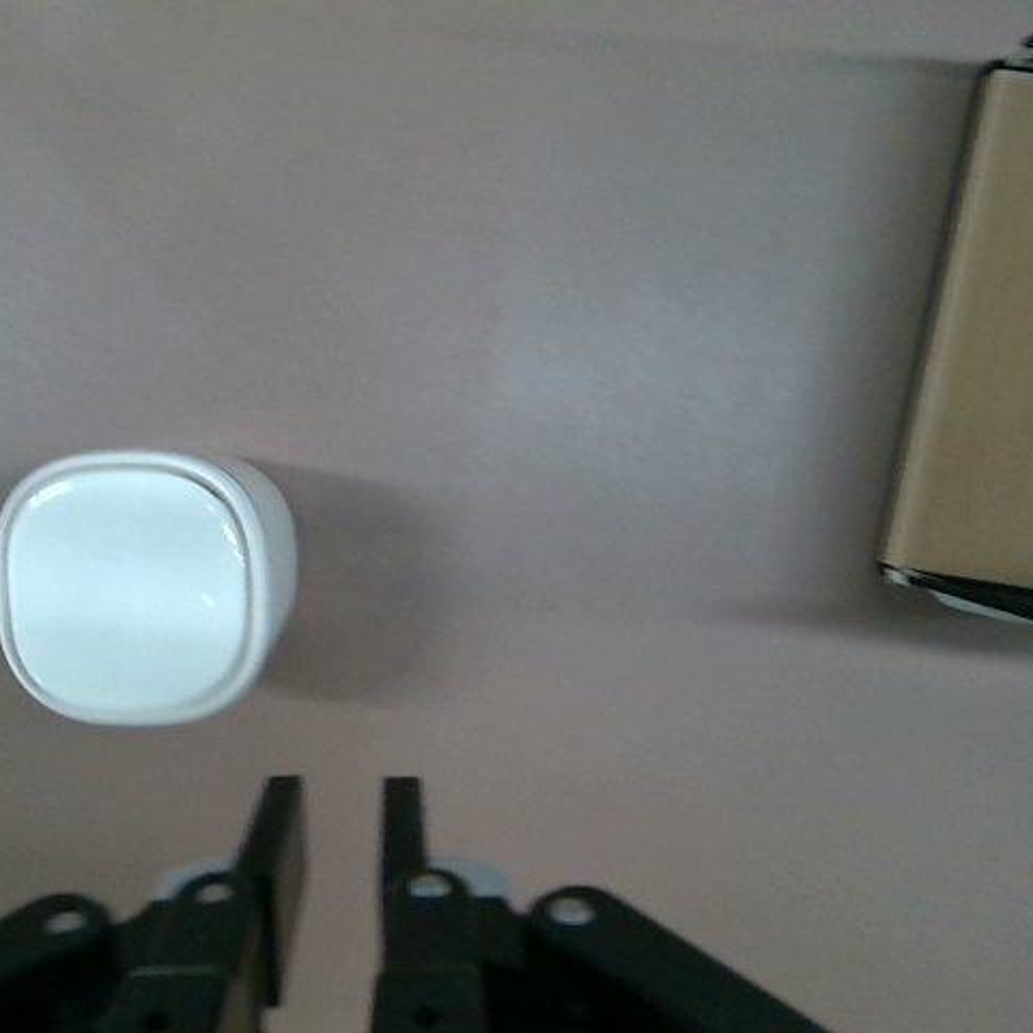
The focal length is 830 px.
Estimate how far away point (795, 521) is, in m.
0.51
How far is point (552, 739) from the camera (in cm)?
52.7
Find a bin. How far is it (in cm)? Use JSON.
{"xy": [138, 584], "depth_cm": 39.4}
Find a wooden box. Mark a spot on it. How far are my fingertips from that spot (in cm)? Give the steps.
Where the fingertips would meet: pixel (349, 802), depth ≈ 15.5 cm
Wooden box: pixel (993, 347), depth ≈ 46.9 cm
Ahead = object depth - fingertip depth = 46.9 - 15.5 = 31.4 cm
Right of the fingertips ≈ 34.8 cm
Down from the fingertips ≈ -15.1 cm
Total distance = sqrt(ahead^2 + right^2 + down^2) = sqrt(31.4^2 + 34.8^2 + (-15.1)^2) = 49.2 cm
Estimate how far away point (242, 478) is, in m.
0.44
